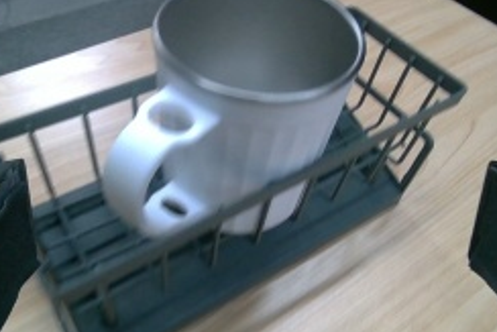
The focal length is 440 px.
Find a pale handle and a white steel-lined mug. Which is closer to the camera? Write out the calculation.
Pale handle: at (172, 123), depth ≈ 17.5 cm
White steel-lined mug: at (261, 41), depth ≈ 22.3 cm
Compare the depths: 17.5 < 22.3
Closer to the camera: pale handle
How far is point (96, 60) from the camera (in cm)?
40.0
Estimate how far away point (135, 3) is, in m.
1.671
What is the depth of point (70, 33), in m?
1.532
